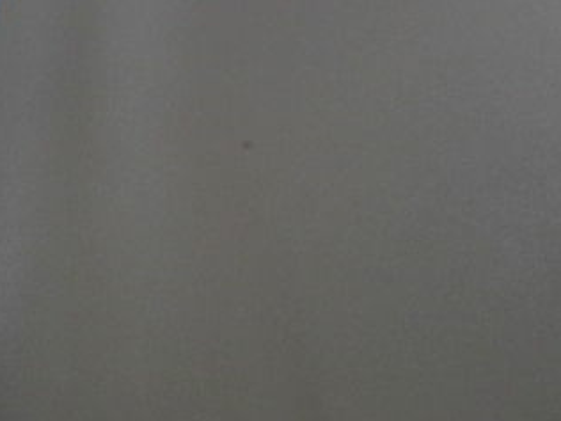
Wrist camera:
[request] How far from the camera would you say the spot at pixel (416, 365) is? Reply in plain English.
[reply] The spot at pixel (416, 365) has a depth from the camera of 0.275 m.
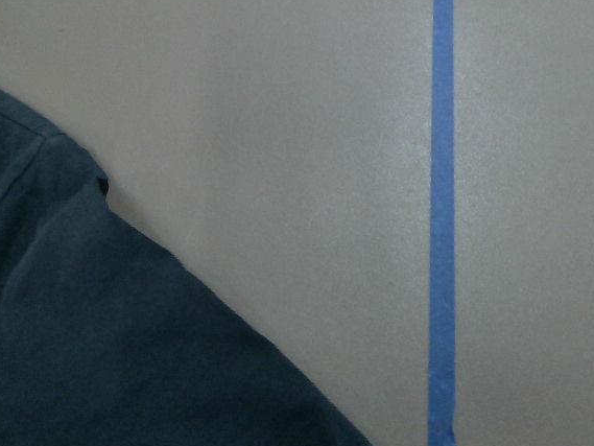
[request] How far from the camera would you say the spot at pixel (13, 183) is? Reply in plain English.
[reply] The spot at pixel (13, 183) has a depth from the camera of 0.227 m.
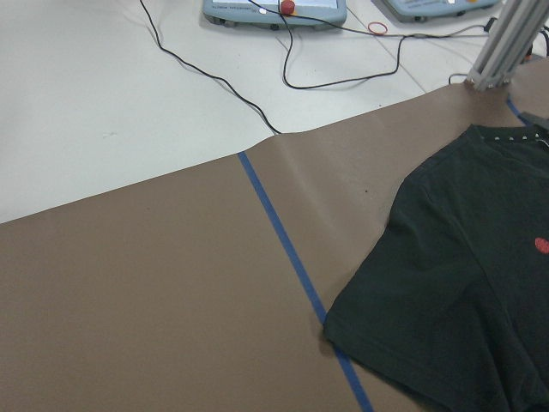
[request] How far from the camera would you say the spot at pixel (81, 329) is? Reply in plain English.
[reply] The spot at pixel (81, 329) has a depth from the camera of 0.388 m.
